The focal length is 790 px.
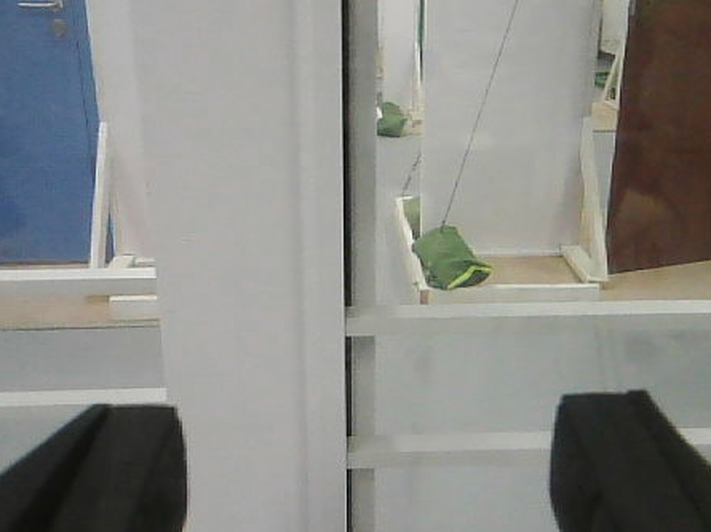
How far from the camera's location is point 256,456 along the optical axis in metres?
0.332

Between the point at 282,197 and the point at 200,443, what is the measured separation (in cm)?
10.9

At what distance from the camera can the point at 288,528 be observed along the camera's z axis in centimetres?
34.4

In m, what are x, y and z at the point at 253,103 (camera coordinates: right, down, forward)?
(-0.039, -0.063, 0.303)

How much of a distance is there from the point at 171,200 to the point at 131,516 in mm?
241

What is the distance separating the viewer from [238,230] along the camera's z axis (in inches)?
12.78

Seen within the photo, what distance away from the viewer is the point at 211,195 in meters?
0.319

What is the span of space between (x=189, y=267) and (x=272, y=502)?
4.18 inches

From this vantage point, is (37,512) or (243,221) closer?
(37,512)

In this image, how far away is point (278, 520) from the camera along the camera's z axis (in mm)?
342

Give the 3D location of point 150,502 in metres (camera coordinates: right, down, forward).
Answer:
(-0.025, 0.029, 0.097)

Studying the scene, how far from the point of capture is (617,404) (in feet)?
0.354

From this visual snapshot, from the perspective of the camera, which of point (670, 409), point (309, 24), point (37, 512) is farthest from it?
point (670, 409)

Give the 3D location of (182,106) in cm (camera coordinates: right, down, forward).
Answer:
(-6.6, -6.2, 30.3)

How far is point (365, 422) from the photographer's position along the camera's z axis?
36.8 centimetres

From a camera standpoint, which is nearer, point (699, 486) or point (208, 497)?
point (699, 486)

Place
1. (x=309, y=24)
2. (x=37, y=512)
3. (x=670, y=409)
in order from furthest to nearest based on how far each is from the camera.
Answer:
(x=670, y=409) > (x=309, y=24) > (x=37, y=512)

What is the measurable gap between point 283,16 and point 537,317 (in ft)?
0.576

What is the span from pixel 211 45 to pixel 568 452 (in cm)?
23.3

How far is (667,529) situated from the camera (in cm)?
8.5

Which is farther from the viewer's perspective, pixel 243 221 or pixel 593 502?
pixel 243 221

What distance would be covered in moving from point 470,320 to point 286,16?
0.531 ft

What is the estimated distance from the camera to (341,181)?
325 millimetres
